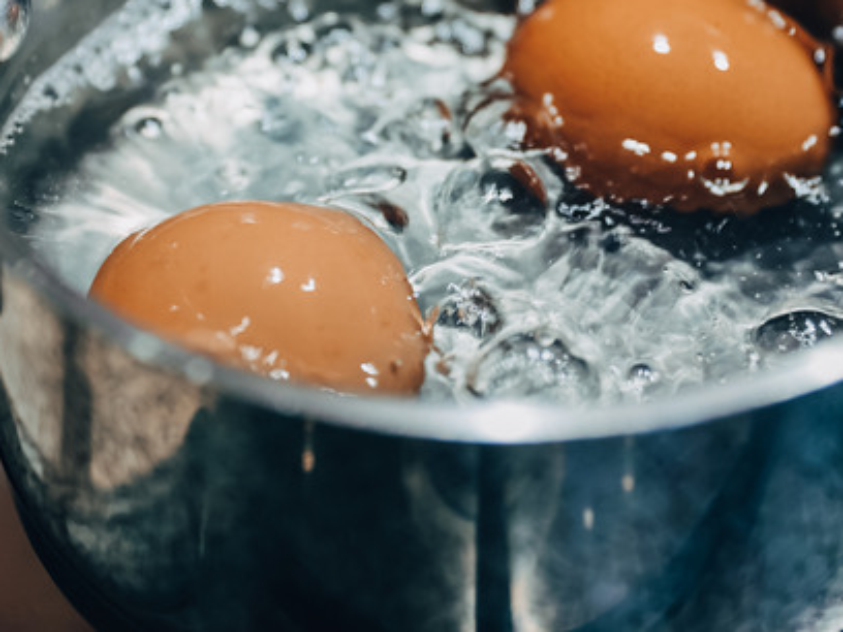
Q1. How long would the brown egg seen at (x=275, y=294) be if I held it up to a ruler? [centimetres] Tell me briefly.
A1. Somewhere around 5 centimetres.

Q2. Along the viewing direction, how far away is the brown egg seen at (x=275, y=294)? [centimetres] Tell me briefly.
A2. Looks like 36 centimetres.

